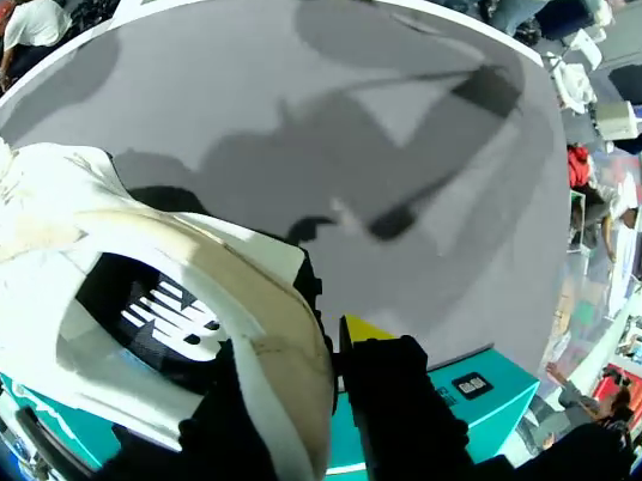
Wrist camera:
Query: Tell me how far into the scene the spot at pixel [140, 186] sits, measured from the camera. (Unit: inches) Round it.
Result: approximately 10 inches
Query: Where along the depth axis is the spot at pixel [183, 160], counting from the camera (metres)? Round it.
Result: approximately 0.26 metres
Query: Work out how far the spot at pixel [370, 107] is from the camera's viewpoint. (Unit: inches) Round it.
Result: approximately 11 inches
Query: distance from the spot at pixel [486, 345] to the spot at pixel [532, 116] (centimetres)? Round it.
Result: approximately 46 centimetres
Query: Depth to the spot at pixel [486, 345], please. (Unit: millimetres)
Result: approximately 376 millimetres
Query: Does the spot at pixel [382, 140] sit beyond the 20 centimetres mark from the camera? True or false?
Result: true
